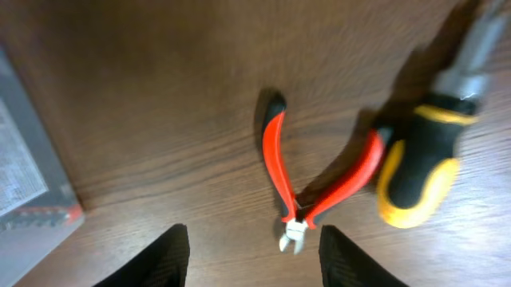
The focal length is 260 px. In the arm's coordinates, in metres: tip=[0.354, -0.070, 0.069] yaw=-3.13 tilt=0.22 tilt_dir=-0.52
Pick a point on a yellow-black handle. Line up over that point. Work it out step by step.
Yellow-black handle: pixel (421, 166)
Spot straight below the gripper: (274, 165)
Offset right in the image ≈ 0.073 m
Offset up in the image ≈ 0.012 m
Image right, in the arm's axes = (cos(yaw), sin(yaw)) = (cos(-3.13), sin(-3.13)) = (-1.000, -0.012)
Image up, in the arm's axes = (-sin(yaw), cos(yaw)) = (0.012, -1.000)
Move = offset right * image right + offset up * image up = 0.073 * (-1.000, -0.012) + 0.012 * (0.012, -1.000) = (-0.073, -0.013) m
Goal = tip + move = (0.354, -0.070) + (-0.073, -0.013) = (0.281, -0.083) m
Distance to move = sqrt((-0.073)^2 + (-0.013)^2) = 0.074 m
Lined up before moving (within 0.02 m)? 0.074 >= 0.02, so no
